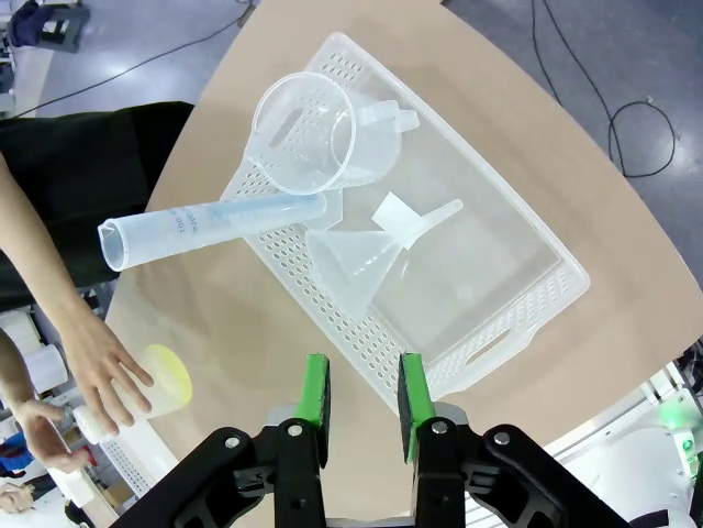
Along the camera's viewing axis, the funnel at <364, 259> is 41.5 cm out.
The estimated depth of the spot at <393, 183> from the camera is 39.0 cm.
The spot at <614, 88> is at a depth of 90.1 cm.
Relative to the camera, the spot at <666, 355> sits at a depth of 29.7 cm.
